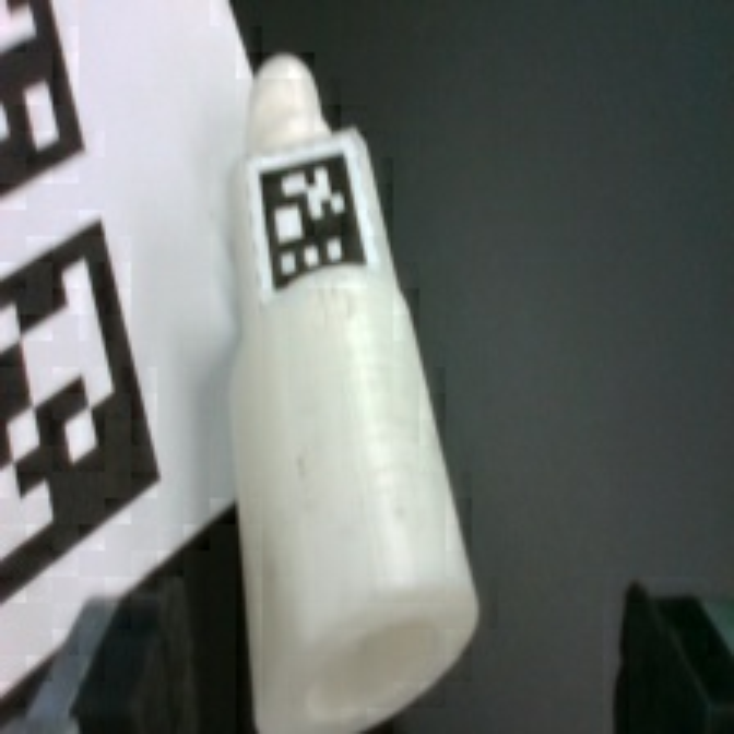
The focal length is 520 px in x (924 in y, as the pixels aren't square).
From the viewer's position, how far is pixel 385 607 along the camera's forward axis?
0.265ft

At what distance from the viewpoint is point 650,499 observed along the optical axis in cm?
14.2

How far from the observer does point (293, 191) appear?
0.112 m

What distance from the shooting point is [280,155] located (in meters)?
0.115

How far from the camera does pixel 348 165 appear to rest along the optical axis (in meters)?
0.115

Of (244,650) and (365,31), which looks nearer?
(244,650)

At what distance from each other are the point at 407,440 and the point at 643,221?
115 mm

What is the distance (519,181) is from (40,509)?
141 millimetres

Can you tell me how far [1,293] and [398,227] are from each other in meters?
0.107

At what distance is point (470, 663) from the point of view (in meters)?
0.125

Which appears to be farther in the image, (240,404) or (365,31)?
(365,31)

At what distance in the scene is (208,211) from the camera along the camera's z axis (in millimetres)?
147

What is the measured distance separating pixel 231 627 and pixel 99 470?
3.9cm

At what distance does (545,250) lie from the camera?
0.521ft

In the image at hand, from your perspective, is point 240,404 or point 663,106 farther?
point 663,106

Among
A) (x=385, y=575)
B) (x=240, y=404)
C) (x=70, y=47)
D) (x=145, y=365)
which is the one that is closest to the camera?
(x=385, y=575)

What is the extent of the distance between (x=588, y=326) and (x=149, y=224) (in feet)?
0.417

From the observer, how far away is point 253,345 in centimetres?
9.9

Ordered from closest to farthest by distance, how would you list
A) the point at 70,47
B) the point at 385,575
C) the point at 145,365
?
the point at 385,575, the point at 145,365, the point at 70,47

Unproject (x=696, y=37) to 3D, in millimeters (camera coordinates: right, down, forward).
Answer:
(119, -67, 190)

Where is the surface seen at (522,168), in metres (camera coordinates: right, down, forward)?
(0.048, -0.035, 0.166)

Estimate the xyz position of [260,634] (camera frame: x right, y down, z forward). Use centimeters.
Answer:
(-1.9, 2.6, 8.9)

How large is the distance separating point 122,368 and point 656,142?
0.560 feet
